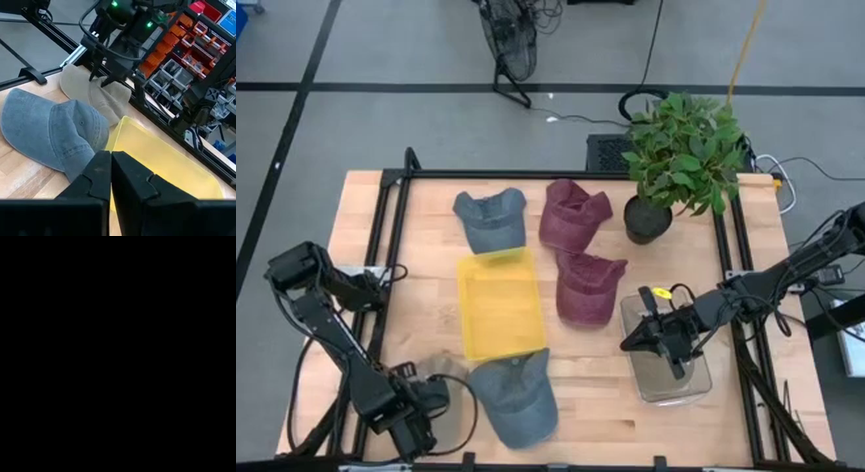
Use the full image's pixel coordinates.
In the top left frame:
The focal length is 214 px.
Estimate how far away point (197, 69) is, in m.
1.799
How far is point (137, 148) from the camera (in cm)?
45.8
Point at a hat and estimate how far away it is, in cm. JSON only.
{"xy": [76, 84], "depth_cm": 51.0}
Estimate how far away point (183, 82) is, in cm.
185.6
